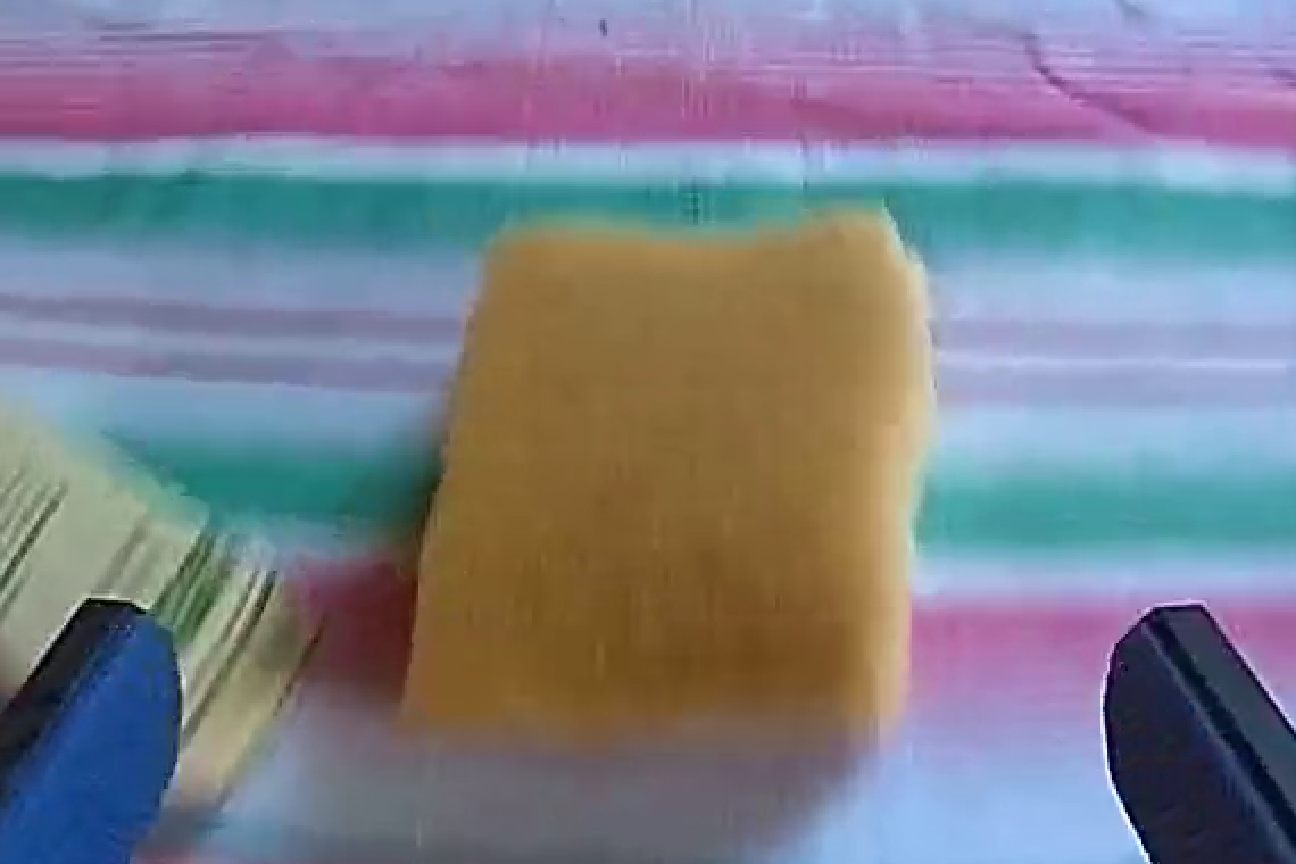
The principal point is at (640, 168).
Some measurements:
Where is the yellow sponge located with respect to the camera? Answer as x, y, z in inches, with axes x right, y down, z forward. (0.2, 0.9, 6.1)
